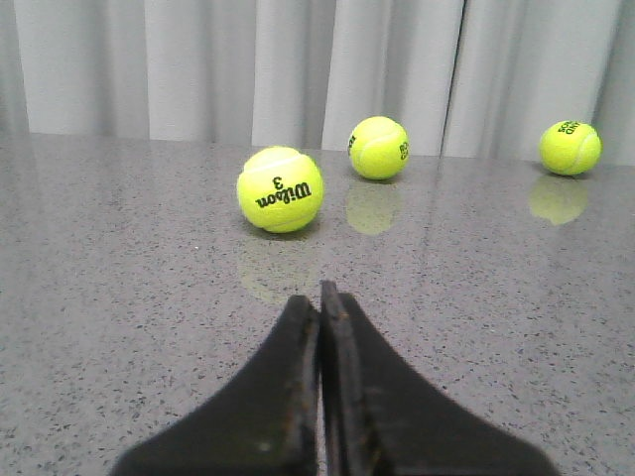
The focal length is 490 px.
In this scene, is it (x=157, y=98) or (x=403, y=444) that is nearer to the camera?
(x=403, y=444)

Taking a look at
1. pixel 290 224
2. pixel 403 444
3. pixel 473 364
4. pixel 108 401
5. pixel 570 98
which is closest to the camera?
pixel 403 444

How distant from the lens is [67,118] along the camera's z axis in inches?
25.72

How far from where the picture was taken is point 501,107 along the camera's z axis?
0.660 m

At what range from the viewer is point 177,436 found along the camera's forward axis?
62 mm

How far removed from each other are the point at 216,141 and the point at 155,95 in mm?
98

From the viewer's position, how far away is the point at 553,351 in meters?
0.268

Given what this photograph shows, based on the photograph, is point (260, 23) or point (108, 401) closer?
point (108, 401)

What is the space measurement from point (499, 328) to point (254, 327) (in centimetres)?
14.3

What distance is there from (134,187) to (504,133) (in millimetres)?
484

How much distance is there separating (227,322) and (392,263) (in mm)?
134

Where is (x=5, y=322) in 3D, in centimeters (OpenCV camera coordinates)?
(-17.4, 5.9, 27.2)

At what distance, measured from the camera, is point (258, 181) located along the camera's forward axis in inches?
14.40

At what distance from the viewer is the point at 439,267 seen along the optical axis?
356 millimetres

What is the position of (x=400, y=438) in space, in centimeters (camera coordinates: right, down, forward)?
(1.0, 2.8, 6.2)

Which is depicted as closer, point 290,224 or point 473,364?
point 473,364

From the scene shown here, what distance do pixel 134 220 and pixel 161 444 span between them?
1.242ft

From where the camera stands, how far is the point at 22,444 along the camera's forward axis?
7.75 inches

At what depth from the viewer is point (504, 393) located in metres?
0.236

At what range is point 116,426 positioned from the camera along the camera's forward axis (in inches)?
8.19

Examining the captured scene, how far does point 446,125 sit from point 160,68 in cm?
38.2

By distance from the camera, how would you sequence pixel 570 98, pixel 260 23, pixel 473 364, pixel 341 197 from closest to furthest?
pixel 473 364, pixel 341 197, pixel 260 23, pixel 570 98

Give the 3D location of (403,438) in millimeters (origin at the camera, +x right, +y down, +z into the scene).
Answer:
(11, 28, 62)
